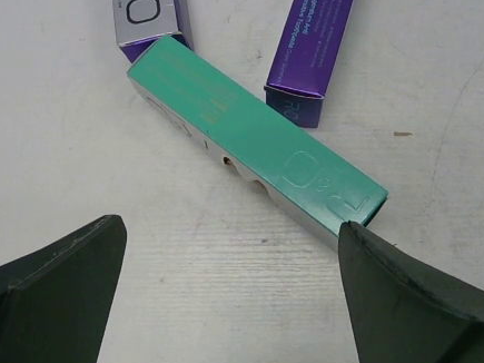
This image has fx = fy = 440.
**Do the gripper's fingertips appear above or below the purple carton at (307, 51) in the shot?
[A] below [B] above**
[A] below

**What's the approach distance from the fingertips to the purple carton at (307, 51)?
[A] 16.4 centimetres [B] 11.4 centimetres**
[A] 16.4 centimetres

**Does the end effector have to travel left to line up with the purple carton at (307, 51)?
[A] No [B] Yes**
[A] No

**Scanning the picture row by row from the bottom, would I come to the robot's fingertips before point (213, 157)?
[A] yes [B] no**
[A] yes

